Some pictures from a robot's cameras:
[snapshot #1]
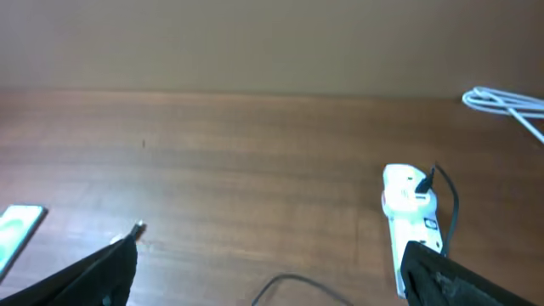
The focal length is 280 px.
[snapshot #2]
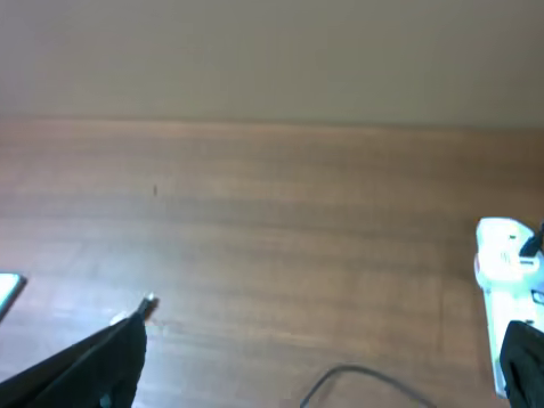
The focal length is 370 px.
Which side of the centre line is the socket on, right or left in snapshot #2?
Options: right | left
right
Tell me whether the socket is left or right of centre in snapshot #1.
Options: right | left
right
